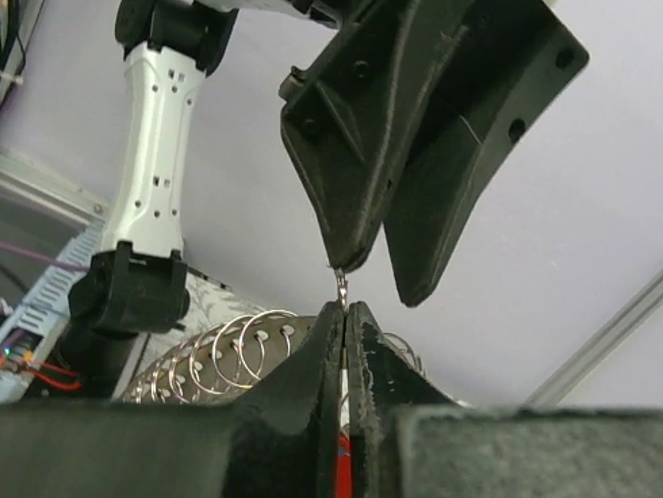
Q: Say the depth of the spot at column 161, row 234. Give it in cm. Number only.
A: 48
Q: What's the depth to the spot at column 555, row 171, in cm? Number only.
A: 79
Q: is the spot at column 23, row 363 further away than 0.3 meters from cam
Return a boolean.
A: True
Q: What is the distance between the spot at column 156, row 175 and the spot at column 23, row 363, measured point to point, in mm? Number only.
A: 215
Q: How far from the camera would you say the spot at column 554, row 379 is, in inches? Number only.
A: 39
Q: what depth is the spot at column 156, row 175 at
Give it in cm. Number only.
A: 48
